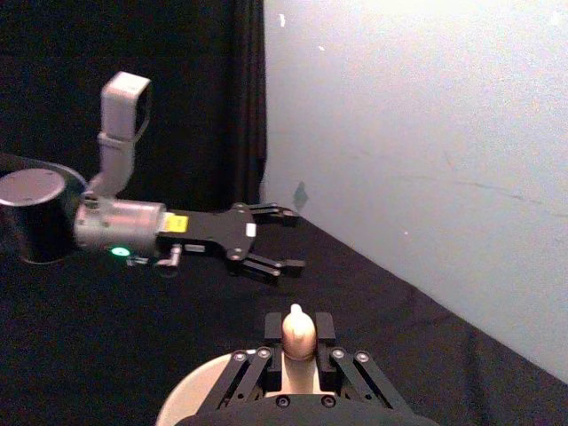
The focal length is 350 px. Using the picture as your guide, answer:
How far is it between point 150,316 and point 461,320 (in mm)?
399

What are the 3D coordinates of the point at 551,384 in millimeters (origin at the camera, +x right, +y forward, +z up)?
(274, 354, -175)

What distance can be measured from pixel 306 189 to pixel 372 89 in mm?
293

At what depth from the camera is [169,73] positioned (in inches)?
34.58

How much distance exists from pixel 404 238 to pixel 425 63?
0.855 feet

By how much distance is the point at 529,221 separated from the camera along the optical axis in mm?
386

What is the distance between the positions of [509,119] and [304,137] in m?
0.46

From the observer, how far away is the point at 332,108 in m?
0.69

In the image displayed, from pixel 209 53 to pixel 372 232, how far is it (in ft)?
2.09

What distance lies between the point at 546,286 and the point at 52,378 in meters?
0.51

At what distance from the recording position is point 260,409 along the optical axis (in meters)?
0.10

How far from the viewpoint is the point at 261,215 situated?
398 millimetres

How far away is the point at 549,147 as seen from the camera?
361 millimetres

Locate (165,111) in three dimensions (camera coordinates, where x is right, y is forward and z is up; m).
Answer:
(-0.301, 0.898, 0.263)

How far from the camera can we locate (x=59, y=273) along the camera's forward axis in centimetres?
51.3

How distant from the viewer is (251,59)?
0.92 metres

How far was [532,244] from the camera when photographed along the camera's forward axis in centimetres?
38.5

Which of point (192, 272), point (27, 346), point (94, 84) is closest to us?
point (27, 346)

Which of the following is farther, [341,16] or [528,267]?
[341,16]

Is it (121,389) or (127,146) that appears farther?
(121,389)

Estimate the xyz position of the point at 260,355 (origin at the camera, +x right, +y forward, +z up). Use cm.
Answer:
(-0.8, 13.2, -5.4)

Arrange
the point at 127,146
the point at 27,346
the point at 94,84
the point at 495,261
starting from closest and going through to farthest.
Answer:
the point at 127,146 < the point at 27,346 < the point at 495,261 < the point at 94,84

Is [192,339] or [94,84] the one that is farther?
[94,84]
